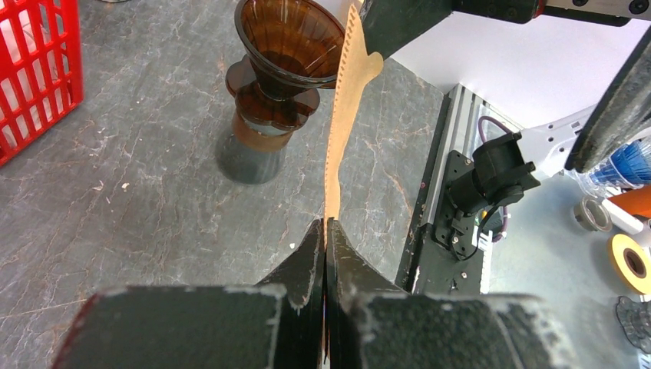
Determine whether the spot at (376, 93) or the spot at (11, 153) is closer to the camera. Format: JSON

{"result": "spot at (11, 153)"}

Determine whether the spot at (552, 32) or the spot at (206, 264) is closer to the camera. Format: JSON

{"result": "spot at (206, 264)"}

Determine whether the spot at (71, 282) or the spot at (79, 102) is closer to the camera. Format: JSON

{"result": "spot at (71, 282)"}

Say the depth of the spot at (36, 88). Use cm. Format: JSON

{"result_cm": 30.1}

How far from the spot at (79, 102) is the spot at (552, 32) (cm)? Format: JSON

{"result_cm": 74.9}

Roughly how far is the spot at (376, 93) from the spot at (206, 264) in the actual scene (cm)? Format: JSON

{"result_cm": 42.1}

